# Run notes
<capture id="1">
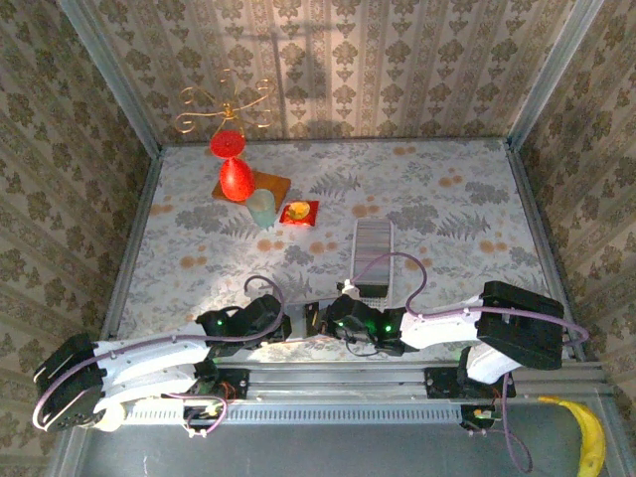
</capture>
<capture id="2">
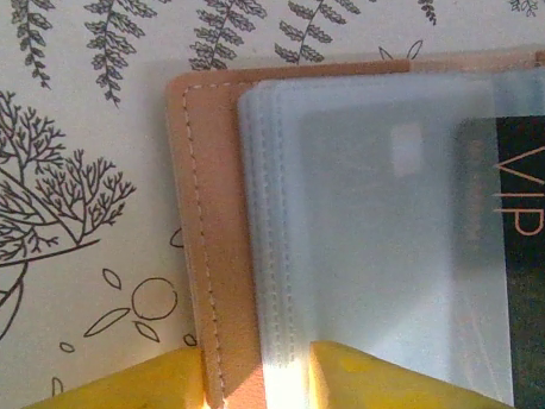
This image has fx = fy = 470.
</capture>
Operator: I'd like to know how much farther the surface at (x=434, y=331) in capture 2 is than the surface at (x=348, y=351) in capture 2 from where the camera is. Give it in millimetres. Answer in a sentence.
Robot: The surface at (x=434, y=331) in capture 2 sits deeper in the scene than the surface at (x=348, y=351) in capture 2, by 21 millimeters.
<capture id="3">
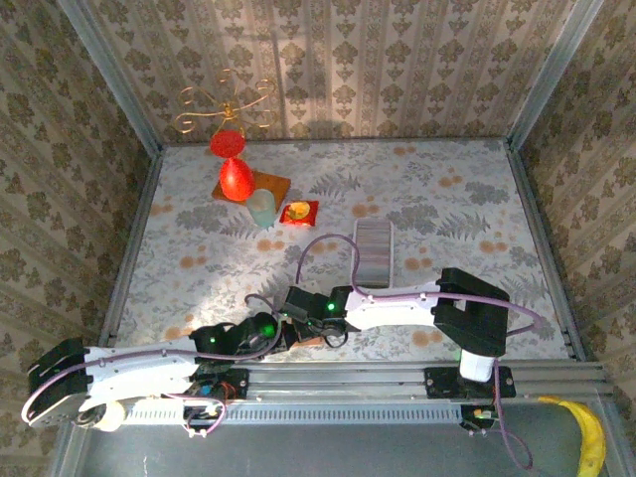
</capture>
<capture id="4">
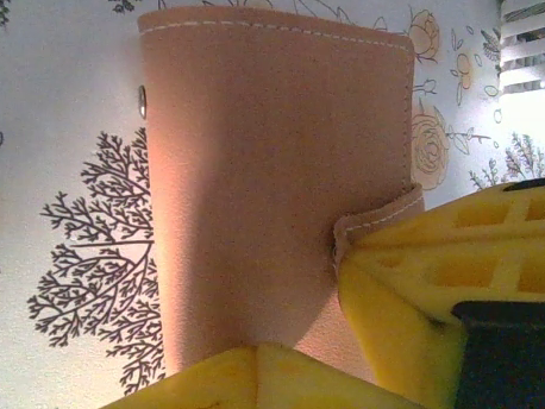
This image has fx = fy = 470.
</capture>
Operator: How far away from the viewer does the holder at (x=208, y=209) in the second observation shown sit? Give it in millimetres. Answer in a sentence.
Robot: As far as I can tell, the holder at (x=208, y=209) in the second observation shown is 88 millimeters from the camera.
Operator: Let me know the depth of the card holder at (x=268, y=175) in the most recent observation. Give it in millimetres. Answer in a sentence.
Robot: Along the camera's viewing axis, the card holder at (x=268, y=175) in the most recent observation is 92 millimeters out.
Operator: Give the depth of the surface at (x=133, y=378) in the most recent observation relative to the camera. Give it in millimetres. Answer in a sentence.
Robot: Along the camera's viewing axis, the surface at (x=133, y=378) in the most recent observation is 94 millimeters out.
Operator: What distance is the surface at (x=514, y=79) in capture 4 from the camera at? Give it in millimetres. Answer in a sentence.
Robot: The surface at (x=514, y=79) in capture 4 appears at a camera distance of 187 millimeters.
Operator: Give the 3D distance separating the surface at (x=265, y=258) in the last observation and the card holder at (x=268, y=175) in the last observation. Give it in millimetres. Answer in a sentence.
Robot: Measured in 3D, the distance from the surface at (x=265, y=258) in the last observation to the card holder at (x=268, y=175) in the last observation is 17 millimeters.
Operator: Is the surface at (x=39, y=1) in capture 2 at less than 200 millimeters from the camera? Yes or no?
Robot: yes
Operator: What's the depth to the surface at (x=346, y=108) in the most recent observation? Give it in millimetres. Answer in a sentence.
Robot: The surface at (x=346, y=108) in the most recent observation lies at roughly 104 millimeters from the camera.
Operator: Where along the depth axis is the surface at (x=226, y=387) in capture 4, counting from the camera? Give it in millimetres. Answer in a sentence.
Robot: The range from the camera to the surface at (x=226, y=387) in capture 4 is 73 millimeters.
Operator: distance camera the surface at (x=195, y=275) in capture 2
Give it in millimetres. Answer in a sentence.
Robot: Looking through the camera, the surface at (x=195, y=275) in capture 2 is about 88 millimeters away.
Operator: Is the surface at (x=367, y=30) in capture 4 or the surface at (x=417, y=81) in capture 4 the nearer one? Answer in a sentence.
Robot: Comparing the surface at (x=367, y=30) in capture 4 and the surface at (x=417, y=81) in capture 4, the smaller distance from the camera belongs to the surface at (x=367, y=30) in capture 4.
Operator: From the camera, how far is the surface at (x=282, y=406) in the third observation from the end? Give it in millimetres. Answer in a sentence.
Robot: Measured from the camera, the surface at (x=282, y=406) in the third observation from the end is 95 millimeters away.
